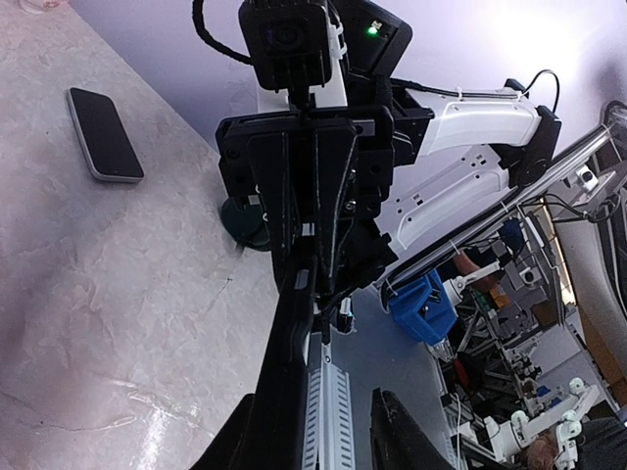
Determine whether the spot at pixel column 502, row 318 is positioned at a distance of less than 6.6m from the camera. Yes or no?
Answer:
yes
For the log: distance between the spot at pixel column 184, row 368 and the spot at pixel column 469, row 431? (Unit: meters) A rough figure will do. Just the number.
Answer:
0.76
Has the spot at pixel column 469, row 431 got more than 0.4m of space between it and the camera? Yes or no?
Answer:
yes
Which of the spot at pixel column 184, row 368 or the spot at pixel column 194, row 120 is the shorter distance from the camera?
Answer:
spot at pixel column 184, row 368
How far do you reckon the spot at pixel column 532, row 310 is from the spot at pixel column 298, row 144? (Unit: meters) A rough figure will do. Just the number.
Answer:
4.10
